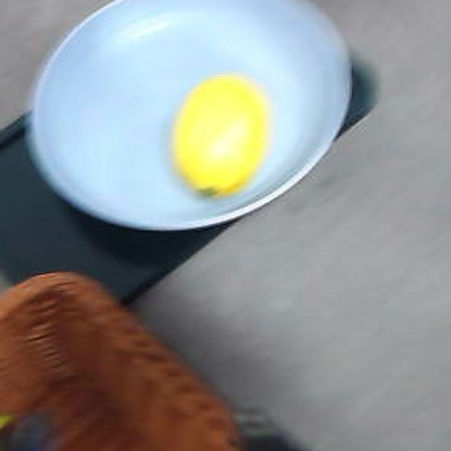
**Question:** If a lidar swept both from the same distance, which of the light-blue plate located at (116, 82) or the lemon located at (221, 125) would it hit with fewer beams?
**Answer:** the lemon

**Question:** If you pull the light-blue plate located at (116, 82) toward the centre of the photo, on which side of it are you, right or left?
**Answer:** right

**Question:** Compared with the lemon, is the light-blue plate located at (116, 82) the object that calls for a narrower grip from the robot hand?
**Answer:** no

